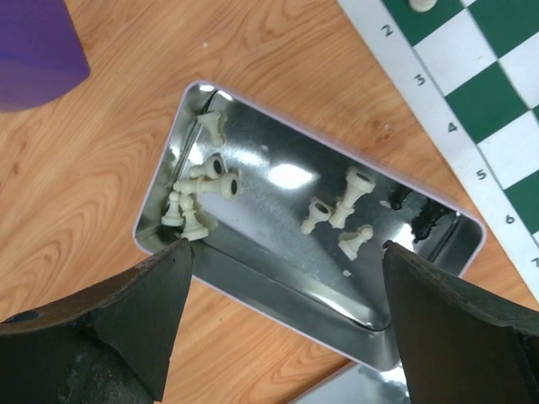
depth reading for the board @ (513, 71): 0.222 meters
the board @ (513, 71) left-right relation to gripper: right
